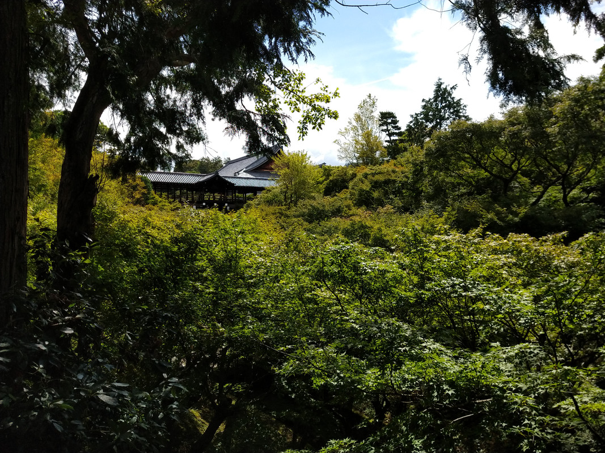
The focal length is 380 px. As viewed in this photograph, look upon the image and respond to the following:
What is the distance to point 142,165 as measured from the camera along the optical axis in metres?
6.54

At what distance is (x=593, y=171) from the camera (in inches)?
445

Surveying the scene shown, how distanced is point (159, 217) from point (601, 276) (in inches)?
375

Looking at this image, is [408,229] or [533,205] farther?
[533,205]

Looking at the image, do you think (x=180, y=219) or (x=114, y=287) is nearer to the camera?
(x=114, y=287)

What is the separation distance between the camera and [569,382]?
2826 mm

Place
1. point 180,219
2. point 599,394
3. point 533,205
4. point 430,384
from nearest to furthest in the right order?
point 599,394
point 430,384
point 180,219
point 533,205

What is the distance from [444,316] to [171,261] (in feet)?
14.0

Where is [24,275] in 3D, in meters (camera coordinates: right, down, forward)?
(-1.94, 0.34, 2.64)

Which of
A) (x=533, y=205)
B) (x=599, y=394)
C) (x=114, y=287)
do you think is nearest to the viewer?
(x=599, y=394)

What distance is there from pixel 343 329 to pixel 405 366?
1.32 metres

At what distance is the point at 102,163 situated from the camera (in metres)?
5.65

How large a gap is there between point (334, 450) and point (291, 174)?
17753 millimetres

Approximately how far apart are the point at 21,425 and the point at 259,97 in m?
5.81

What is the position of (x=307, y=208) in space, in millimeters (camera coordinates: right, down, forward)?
(228, -824, 16938)

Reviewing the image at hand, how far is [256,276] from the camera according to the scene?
5.65 m

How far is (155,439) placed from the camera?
6.59ft

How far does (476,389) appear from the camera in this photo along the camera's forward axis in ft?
10.0

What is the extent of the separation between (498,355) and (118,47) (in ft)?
16.4

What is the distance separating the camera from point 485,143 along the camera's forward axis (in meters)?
12.6

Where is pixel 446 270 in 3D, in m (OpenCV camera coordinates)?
(1.74, 0.54, 4.58)

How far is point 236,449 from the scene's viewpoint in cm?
532

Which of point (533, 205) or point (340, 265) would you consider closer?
point (340, 265)
